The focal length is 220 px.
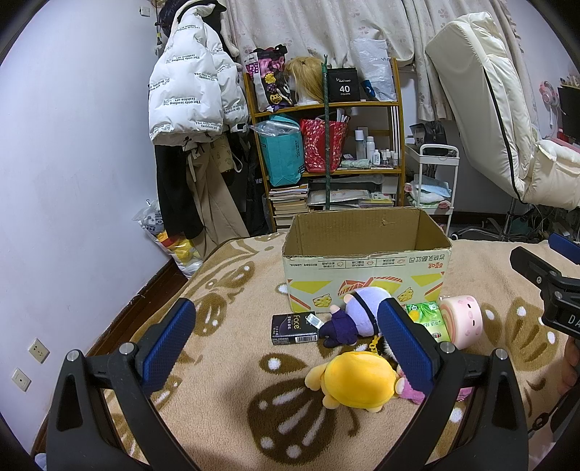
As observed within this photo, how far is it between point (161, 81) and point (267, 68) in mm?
453

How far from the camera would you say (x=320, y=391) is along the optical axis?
0.225 metres

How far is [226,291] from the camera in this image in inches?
16.33

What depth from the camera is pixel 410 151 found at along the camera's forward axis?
33.35 inches

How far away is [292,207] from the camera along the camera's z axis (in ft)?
3.646

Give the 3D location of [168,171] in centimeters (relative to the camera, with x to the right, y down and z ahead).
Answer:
(-52.3, -28.5, 86.2)

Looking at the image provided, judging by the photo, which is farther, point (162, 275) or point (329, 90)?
point (162, 275)

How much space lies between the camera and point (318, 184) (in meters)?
1.096

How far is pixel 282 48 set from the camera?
2.465ft

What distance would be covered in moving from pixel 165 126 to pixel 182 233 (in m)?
0.559

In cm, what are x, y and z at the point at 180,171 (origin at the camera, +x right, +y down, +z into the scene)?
(-47.4, -28.7, 88.9)

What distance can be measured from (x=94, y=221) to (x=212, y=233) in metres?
0.622

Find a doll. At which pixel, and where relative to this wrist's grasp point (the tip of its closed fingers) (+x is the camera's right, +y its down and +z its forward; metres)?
(357, 315), offset (0.089, 0.065, 0.128)

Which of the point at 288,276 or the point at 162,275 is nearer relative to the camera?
the point at 288,276

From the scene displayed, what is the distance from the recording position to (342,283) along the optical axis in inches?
11.66

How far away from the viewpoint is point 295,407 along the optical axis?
20.9 centimetres

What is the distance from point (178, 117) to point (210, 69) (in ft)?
0.876

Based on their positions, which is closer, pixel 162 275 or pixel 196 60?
pixel 196 60

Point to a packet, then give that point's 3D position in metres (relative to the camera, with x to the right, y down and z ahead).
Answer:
(294, 329), at (0.011, 0.126, 0.287)
